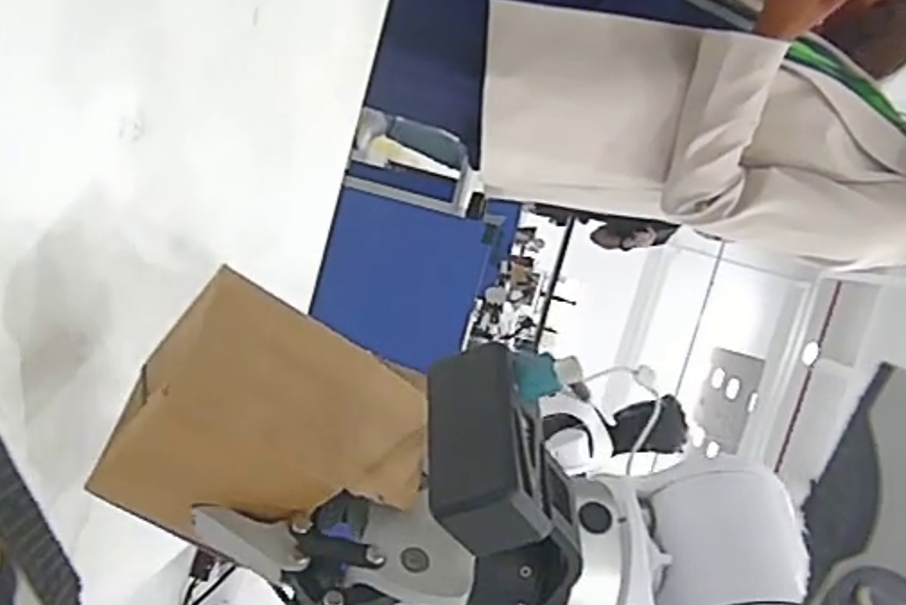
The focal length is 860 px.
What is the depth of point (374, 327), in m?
1.337
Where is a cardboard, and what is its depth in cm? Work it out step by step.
Location: (255, 410)
Edge pixels: (141, 372), (408, 505)
Size in the image = √((408 − 141)² + (505 − 372)²) = 298 px
Physical size ≈ 12.3 cm
Depth = focal length × physical size ÷ size in the image = 860 × 12.3 ÷ 298 = 35.5 cm
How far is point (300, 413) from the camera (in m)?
0.357
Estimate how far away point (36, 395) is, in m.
0.360
